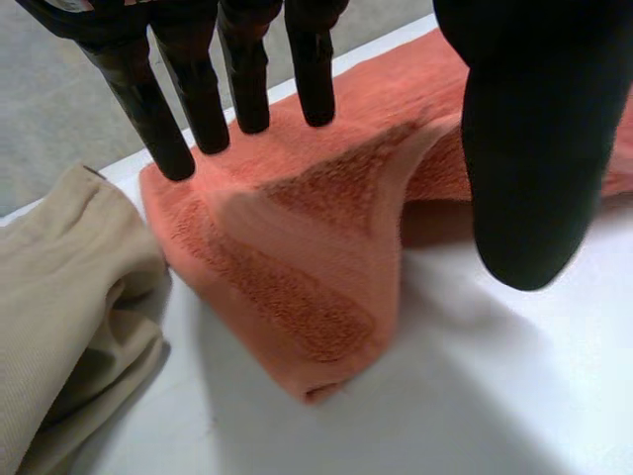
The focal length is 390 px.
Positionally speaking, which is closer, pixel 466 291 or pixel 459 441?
pixel 459 441

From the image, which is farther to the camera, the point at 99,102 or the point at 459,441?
the point at 99,102

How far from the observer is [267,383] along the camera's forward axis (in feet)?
0.431

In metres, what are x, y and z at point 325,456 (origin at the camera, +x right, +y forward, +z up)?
(0.002, 0.106, -0.059)

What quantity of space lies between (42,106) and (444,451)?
2.136ft

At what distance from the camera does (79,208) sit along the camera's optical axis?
243 mm

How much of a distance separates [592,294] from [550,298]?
1.2cm

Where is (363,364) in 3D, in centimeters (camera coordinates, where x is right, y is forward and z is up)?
(1.5, 12.2, -3.9)

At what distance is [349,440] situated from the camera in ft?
0.352

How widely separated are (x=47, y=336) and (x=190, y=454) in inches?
2.21

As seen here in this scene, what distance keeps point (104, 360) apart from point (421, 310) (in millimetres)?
111

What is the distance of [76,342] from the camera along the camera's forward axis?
0.386 ft

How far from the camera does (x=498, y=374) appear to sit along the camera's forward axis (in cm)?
10.8

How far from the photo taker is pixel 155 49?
1.824ft

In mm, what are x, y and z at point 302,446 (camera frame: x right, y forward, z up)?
(-4, 111, -59)

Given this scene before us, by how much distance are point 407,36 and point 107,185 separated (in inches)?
20.04

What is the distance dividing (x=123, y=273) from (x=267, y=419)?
3.20 inches

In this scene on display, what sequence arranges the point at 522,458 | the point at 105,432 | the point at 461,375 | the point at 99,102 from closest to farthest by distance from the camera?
the point at 522,458 < the point at 461,375 < the point at 105,432 < the point at 99,102

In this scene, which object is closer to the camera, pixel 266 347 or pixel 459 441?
pixel 459 441

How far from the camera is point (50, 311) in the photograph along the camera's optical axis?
123mm

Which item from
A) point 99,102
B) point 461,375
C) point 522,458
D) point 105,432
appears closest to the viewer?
point 522,458

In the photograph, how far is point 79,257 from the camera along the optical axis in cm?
18.5

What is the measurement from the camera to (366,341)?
128mm
